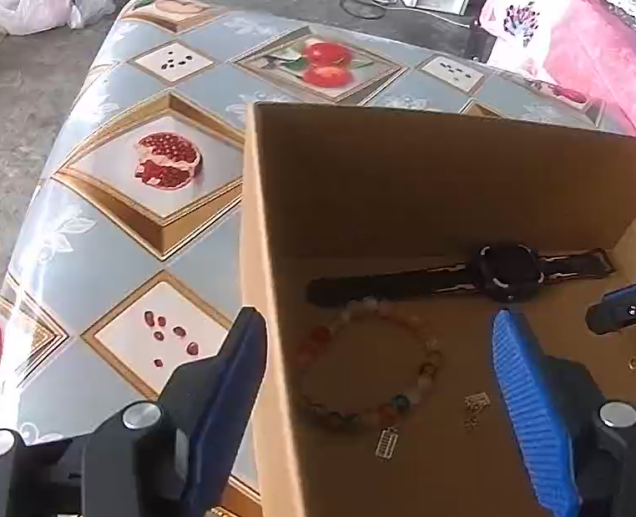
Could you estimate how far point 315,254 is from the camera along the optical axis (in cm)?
32.0

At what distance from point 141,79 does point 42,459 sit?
41.1cm

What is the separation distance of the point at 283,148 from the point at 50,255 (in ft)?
0.539

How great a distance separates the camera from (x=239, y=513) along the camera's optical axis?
0.725 ft

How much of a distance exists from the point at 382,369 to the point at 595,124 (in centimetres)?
41.1

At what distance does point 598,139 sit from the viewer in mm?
281

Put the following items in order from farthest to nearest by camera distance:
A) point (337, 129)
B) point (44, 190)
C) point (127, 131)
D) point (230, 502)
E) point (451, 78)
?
point (451, 78), point (127, 131), point (44, 190), point (337, 129), point (230, 502)

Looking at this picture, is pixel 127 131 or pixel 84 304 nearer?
pixel 84 304

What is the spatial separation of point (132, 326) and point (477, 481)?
20.2 cm

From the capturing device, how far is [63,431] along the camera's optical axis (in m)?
0.225

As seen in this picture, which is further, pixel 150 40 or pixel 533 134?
pixel 150 40

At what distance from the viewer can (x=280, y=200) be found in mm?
282

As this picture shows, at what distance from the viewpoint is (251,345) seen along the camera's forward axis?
107mm

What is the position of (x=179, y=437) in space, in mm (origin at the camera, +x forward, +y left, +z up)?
(78, 23, -29)

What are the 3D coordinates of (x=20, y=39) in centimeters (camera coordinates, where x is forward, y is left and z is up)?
(126.9, 93.2, 61.8)

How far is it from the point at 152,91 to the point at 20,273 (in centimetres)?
20.4

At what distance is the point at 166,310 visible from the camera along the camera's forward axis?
284 millimetres

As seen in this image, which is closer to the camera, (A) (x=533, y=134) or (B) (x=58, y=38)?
(A) (x=533, y=134)

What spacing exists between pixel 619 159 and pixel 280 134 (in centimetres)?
22.6

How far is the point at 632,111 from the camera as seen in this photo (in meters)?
0.552

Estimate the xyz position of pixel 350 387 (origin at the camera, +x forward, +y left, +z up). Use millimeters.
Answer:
(269, -16, -70)

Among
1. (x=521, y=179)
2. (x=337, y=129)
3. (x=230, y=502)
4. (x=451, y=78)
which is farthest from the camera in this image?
(x=451, y=78)

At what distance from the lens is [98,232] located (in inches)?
12.10
